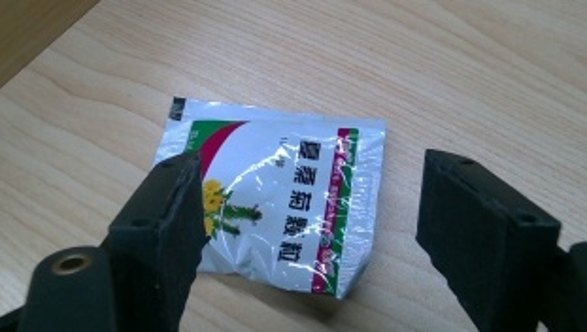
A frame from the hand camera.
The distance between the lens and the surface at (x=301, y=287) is 12.3 centimetres.
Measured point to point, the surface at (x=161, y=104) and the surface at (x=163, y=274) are 11.1 centimetres apart.
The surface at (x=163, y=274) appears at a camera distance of 6.8 centimetres.
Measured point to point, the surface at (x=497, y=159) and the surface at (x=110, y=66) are 16.2 centimetres apart.
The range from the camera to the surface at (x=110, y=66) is 17.4 centimetres.
